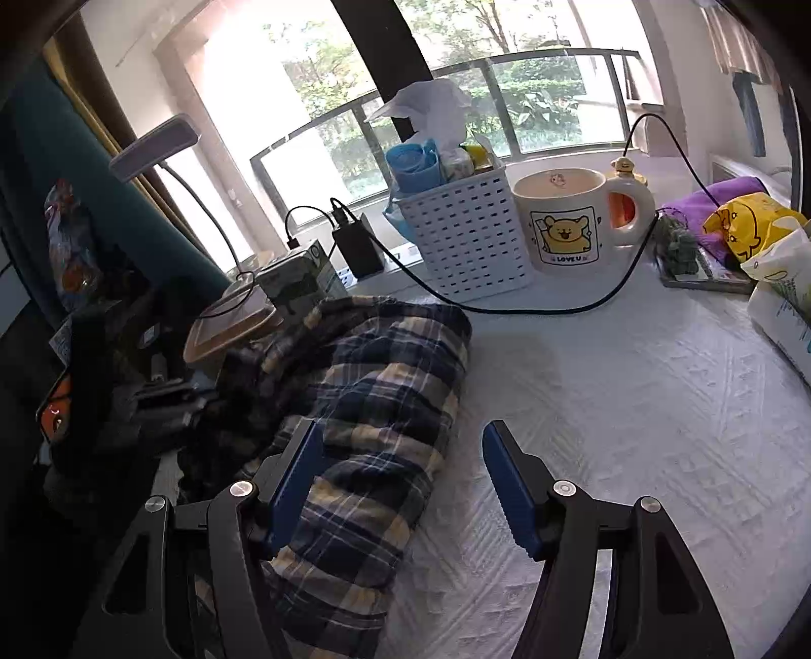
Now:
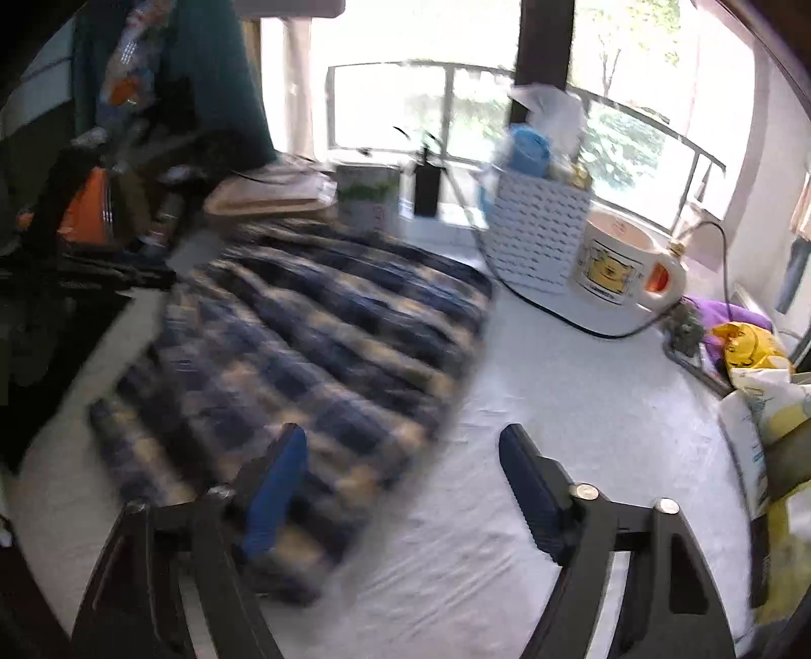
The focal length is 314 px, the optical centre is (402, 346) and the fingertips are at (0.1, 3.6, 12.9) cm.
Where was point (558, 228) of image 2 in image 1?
[488, 222]
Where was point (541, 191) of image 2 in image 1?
[448, 197]
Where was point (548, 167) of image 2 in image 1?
[442, 169]
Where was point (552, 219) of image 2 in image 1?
[476, 218]
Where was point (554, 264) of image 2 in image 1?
[505, 259]
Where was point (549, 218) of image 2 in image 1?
[473, 219]
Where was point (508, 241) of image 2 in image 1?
[447, 262]
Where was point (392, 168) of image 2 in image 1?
[302, 255]
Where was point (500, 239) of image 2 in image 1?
[439, 265]
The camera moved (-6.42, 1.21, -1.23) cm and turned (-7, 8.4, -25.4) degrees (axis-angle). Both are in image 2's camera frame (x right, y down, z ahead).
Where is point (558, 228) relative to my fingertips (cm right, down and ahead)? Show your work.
Same point in image 1: (488, 222)
Lens distortion: too large to triangulate
Depth ≈ 25.1 cm
Right of the camera ≈ 14.6 cm
Down from the camera ≈ -11.1 cm
Offset = (right, down, depth) - fingertips = (14.6, -11.1, 25.1) - (0.1, 3.6, 12.9) = (14.5, -14.7, 12.2) cm
Between the fingers? no
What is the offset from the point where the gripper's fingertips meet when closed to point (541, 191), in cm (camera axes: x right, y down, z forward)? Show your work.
Same point in image 1: (448, 197)
Lens distortion: too large to triangulate
Depth ≈ 23.4 cm
Right of the camera ≈ 12.4 cm
Down from the camera ≈ -13.9 cm
Offset = (right, down, depth) - fingertips = (12.4, -13.9, 23.4) - (0.1, 3.6, 12.9) = (12.3, -17.5, 10.5) cm
Between the fingers? no
